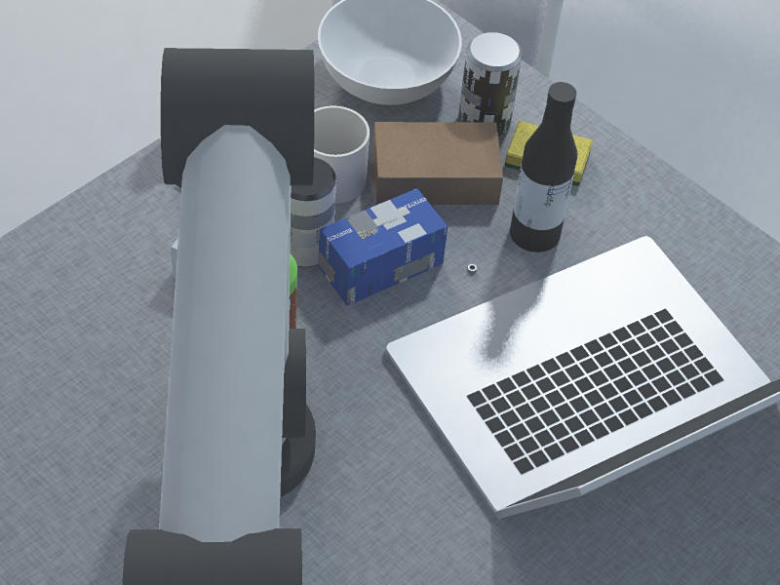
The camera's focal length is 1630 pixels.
Range to the laptop at (579, 378)?
=> 1.77 metres
Depth of the box at (381, 246) from the viewer?
=> 1.79 metres
Not the pixel distance, the real one: how far is the laptop at (579, 378) from the box at (381, 246)?
=> 0.26 metres
Depth of the can at (490, 80) from the viewer?
=> 1.92 metres
Could you estimate how far the surface at (486, 121) is from the camera?
=> 1.97 metres
What's the depth to the surface at (724, 465)?
=> 1.72 metres
From this vantage point, how far off is the surface at (114, 337)?
=> 1.78 metres
